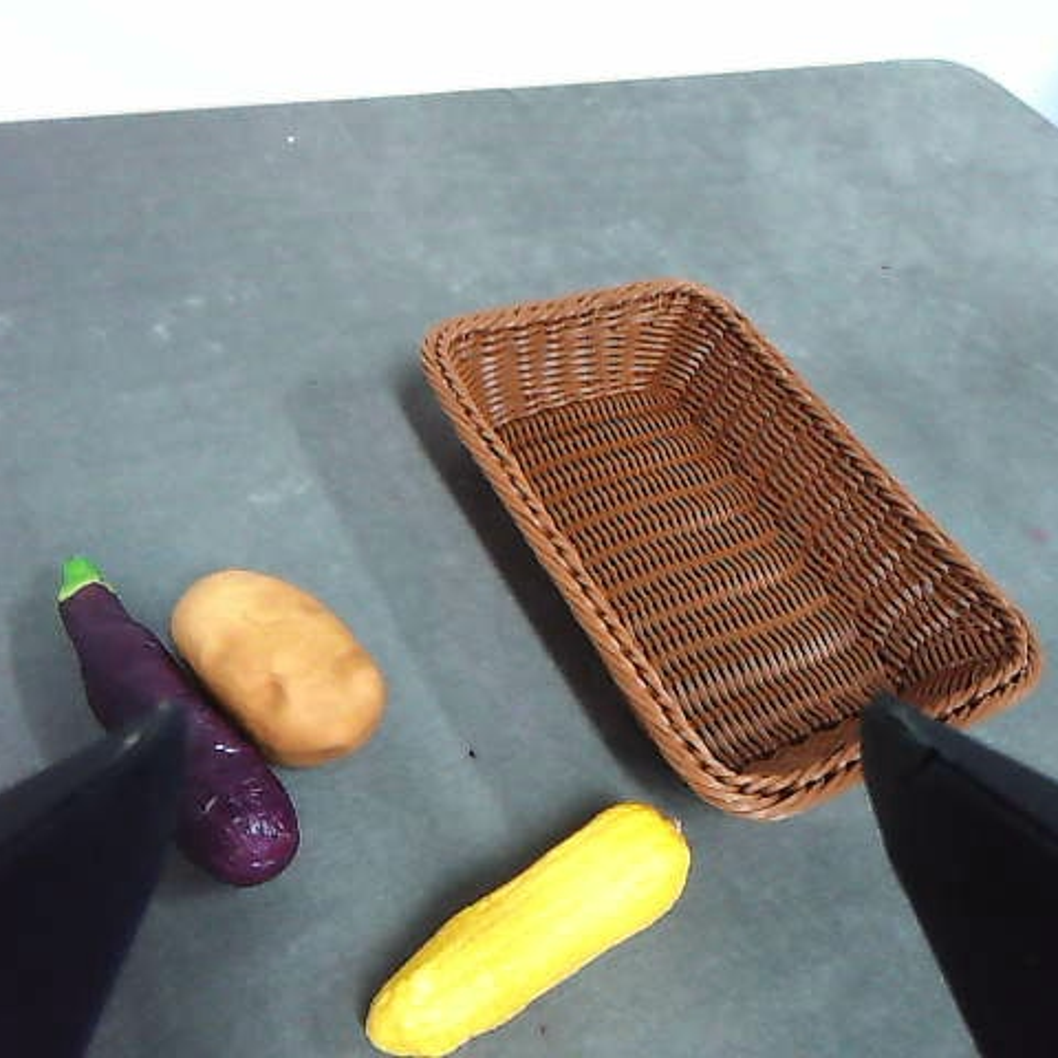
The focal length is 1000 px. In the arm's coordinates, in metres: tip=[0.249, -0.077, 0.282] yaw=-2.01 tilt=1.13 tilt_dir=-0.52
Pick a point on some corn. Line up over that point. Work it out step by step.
Corn: at (532, 929)
Spot straight below the gripper: below the picture
Offset right in the picture ≈ 0.040 m
Offset up in the picture ≈ 0.068 m
Picture right, in the arm's axes = (cos(yaw), sin(yaw)) = (cos(-2.01), sin(-2.01)) = (-0.425, -0.905)
Picture up, in the arm's axes = (-sin(yaw), cos(yaw)) = (0.905, -0.425)
Move = offset right × picture right + offset up × picture up = 0.040 × (-0.425, -0.905) + 0.068 × (0.905, -0.425) = (0.045, -0.065) m
New position = tip + move = (0.249, -0.077) + (0.045, -0.065) = (0.294, -0.142) m
Distance to move = √(0.045² + (-0.065)²) = 0.079 m
Lined up to begin with (within 0.02 m)? 0.079 ≥ 0.02, so no
